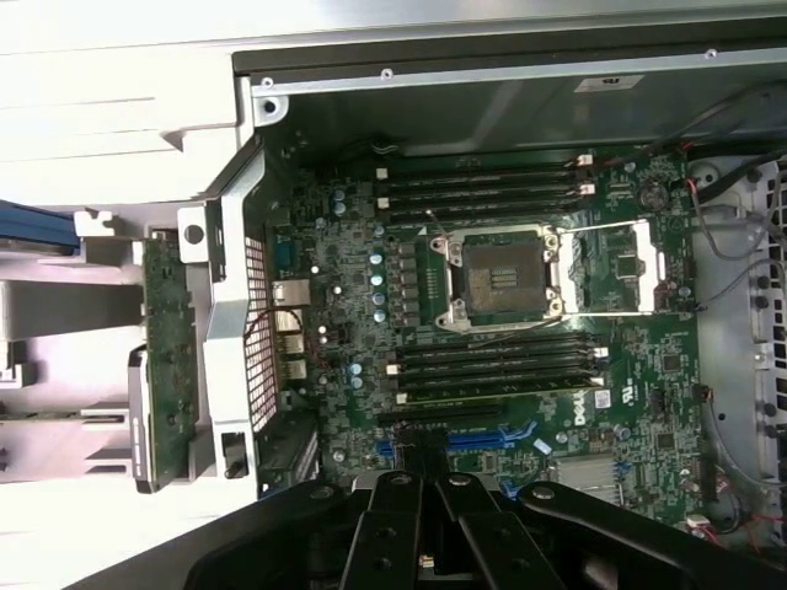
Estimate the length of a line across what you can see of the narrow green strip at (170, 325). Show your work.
Real size ≈ 15.9 cm
Endpoints: (168, 239), (174, 480)
Size in pixels = √((174 − 168)² + (480 − 239)²) = 241 px
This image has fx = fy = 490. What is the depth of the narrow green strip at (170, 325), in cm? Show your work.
Depth = focal length × real size / size in pixels = 490 × 15.9 / 241 = 32.3 cm
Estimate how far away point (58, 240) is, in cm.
30.6
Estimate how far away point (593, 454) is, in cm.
35.6
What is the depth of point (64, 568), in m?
0.37
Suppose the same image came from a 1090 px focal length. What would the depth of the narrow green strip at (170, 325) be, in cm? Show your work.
Depth = focal length × real size / size in pixels = 1090 × 15.9 / 241 = 71.9 cm
